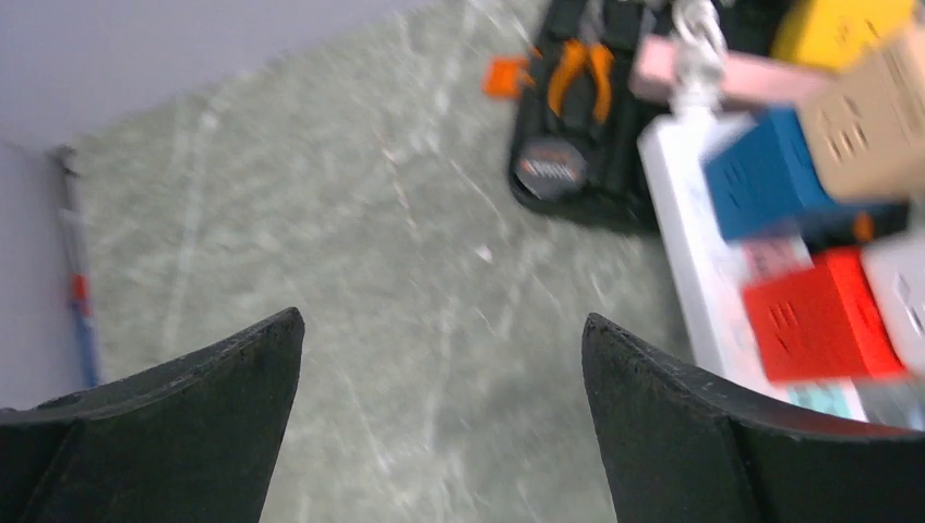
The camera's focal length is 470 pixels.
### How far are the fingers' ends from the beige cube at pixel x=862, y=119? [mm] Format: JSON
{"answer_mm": 214}

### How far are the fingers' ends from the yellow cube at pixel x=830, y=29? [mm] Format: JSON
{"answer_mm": 346}

